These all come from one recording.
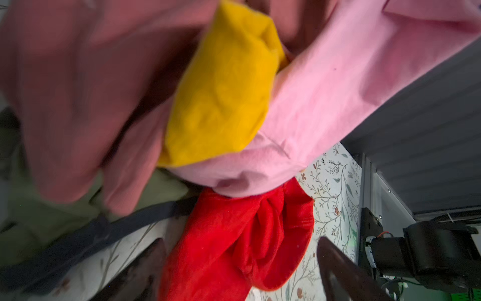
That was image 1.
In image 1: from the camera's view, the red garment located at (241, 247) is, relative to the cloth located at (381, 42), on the left.
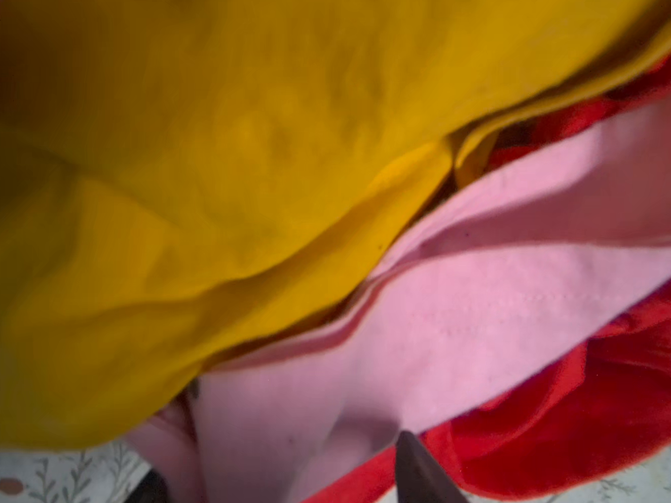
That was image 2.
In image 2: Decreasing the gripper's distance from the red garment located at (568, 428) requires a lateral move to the right.
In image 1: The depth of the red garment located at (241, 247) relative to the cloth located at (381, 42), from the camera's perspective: farther.
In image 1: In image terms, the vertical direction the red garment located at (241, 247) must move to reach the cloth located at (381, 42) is up.
